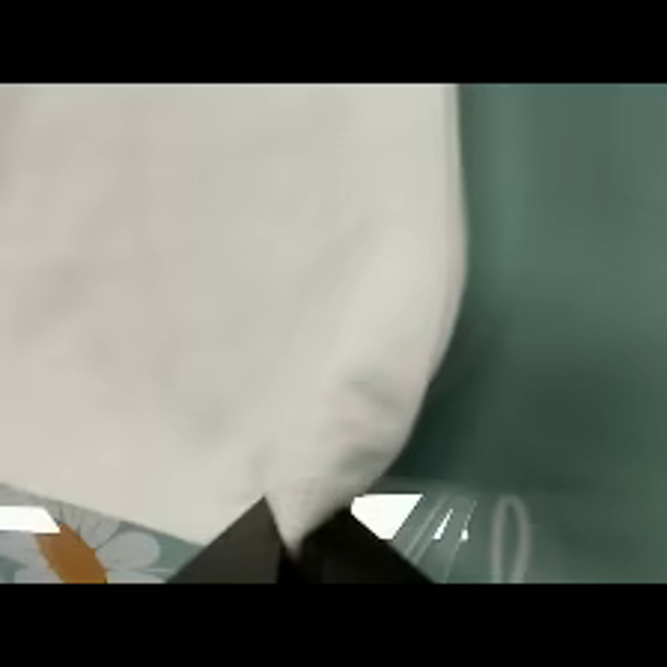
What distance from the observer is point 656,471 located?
12.4 cm

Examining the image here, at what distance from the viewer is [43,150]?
16.3 centimetres
